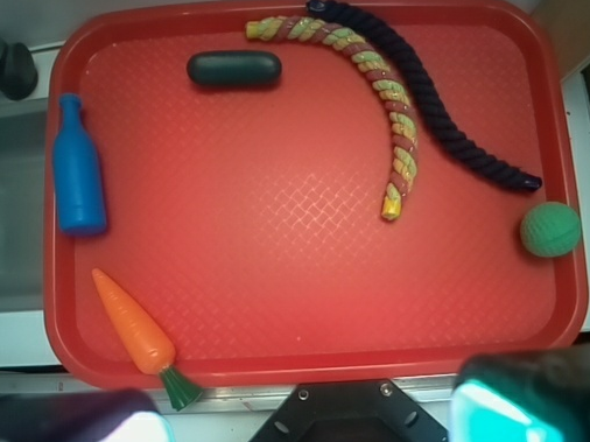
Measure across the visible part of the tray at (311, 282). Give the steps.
Actual size ≈ 41.6 cm
Edge pixels: (46, 204), (573, 175)
Size in the image = √((573 − 46)² + (204 − 175)²) = 528 px
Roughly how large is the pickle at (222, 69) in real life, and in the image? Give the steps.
Actual size ≈ 7.4 cm
Edge pixels: (187, 69), (281, 69)
Size in the image = 281 − 187 = 94 px
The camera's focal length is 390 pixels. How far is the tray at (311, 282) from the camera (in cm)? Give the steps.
Distance from the camera = focal length × actual size ÷ size in the image = 390 × 41.6 ÷ 528 = 30.7 cm
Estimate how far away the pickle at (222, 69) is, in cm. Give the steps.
Distance from the camera = focal length × actual size ÷ size in the image = 390 × 7.4 ÷ 94 = 30.7 cm
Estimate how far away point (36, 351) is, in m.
0.29
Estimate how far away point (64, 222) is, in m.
0.27
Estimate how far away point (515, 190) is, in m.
0.31
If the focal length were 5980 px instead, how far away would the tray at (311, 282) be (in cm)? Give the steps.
Distance from the camera = focal length × actual size ÷ size in the image = 5980 × 41.6 ÷ 528 = 471.2 cm
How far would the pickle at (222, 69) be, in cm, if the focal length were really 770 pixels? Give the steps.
Distance from the camera = focal length × actual size ÷ size in the image = 770 × 7.4 ÷ 94 = 60.6 cm
